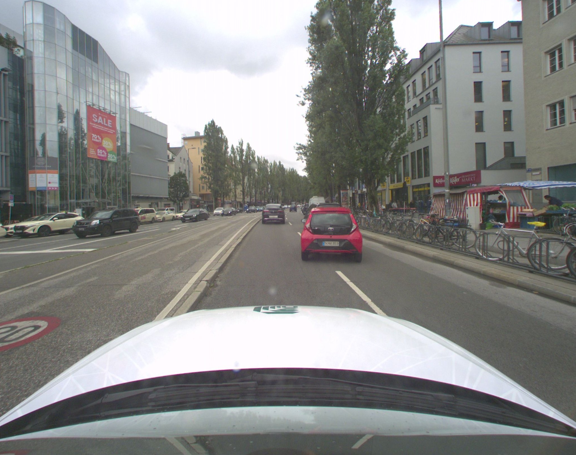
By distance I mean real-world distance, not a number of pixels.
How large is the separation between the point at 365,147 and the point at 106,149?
34.7m

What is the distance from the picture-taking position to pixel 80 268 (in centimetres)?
645

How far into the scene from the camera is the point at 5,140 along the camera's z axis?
94.3ft

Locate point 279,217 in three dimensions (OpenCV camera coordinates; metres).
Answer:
(-0.74, -0.78, 21.15)

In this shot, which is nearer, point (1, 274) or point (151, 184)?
point (1, 274)

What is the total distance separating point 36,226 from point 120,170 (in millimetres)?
24628

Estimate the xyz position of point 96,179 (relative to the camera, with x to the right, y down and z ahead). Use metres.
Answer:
(-25.87, -6.39, 34.78)

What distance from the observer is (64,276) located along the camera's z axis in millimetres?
5714

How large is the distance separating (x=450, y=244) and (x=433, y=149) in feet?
89.8

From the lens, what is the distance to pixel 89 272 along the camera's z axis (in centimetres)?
602

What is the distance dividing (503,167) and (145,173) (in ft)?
182

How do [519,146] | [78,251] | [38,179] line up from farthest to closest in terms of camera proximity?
[519,146]
[38,179]
[78,251]

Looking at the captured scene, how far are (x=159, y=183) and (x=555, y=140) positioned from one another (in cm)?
5921

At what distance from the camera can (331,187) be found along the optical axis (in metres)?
52.1

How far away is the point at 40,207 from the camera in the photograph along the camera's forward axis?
1166 inches

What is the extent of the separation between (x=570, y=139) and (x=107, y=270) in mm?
27590

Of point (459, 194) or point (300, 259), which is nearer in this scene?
point (300, 259)

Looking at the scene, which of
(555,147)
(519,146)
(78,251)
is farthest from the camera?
(519,146)

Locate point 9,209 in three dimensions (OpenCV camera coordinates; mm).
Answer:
(-22025, -1345, 20108)

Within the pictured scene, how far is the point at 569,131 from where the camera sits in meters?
19.2

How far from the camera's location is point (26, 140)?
92.8 feet

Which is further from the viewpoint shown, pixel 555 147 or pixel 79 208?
pixel 79 208

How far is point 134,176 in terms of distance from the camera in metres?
48.9
